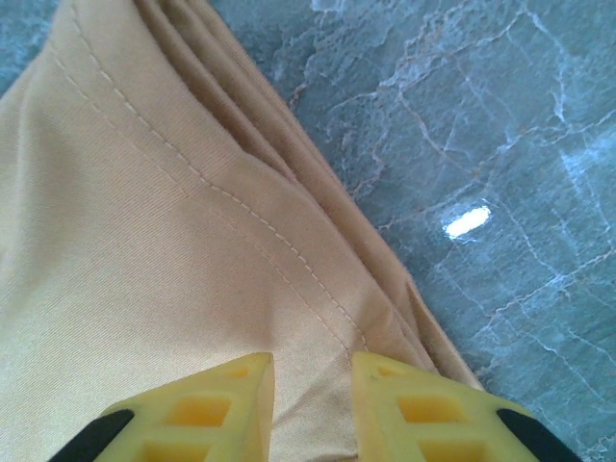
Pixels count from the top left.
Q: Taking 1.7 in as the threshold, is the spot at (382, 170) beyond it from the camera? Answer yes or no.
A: yes
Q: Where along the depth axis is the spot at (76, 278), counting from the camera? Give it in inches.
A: Estimated at 3.6 in.
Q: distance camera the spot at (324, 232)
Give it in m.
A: It's about 0.086 m away.
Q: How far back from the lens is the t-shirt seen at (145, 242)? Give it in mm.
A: 87 mm or so.
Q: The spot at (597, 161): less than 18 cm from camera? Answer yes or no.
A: yes
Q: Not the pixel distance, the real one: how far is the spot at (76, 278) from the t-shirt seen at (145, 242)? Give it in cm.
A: About 2.2 cm, straight-line.
